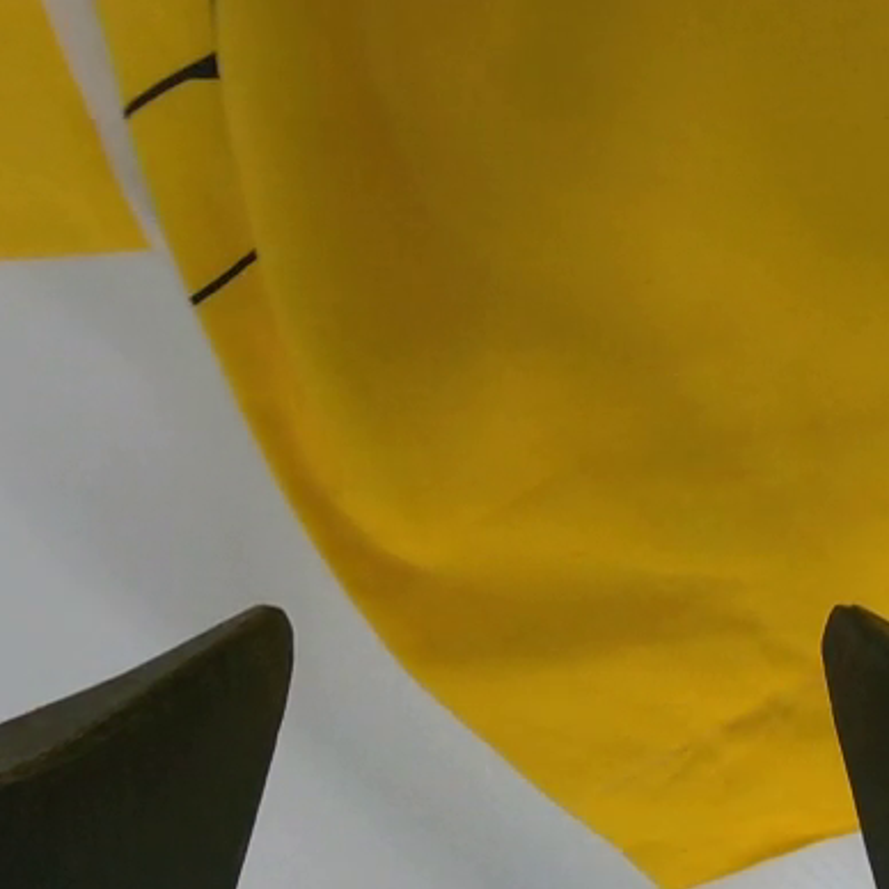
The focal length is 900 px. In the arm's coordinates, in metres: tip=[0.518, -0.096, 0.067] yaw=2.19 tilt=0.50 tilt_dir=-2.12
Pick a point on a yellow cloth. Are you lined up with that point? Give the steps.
Yellow cloth: at (711, 289)
Going straight down, the gripper lands at: (599, 514)
Gap right in the image ≈ 0.020 m
Gap up in the image ≈ 0.047 m
Image right, in the arm's axes = (cos(yaw), sin(yaw)) = (cos(2.19), sin(2.19)) = (-0.580, 0.814)
Image up, in the arm's axes = (-sin(yaw), cos(yaw)) = (-0.814, -0.580)
Move = gap right × image right + gap up × image up = 0.020 × (-0.580, 0.814) + 0.047 × (-0.814, -0.580) = (-0.050, -0.011) m
Target = tip + move = (0.518, -0.096) + (-0.050, -0.011) = (0.468, -0.107) m
Distance to move = √((-0.050)² + (-0.011)²) = 0.051 m
Lined up (within 0.02 m)? 0.051 ≥ 0.02, so no
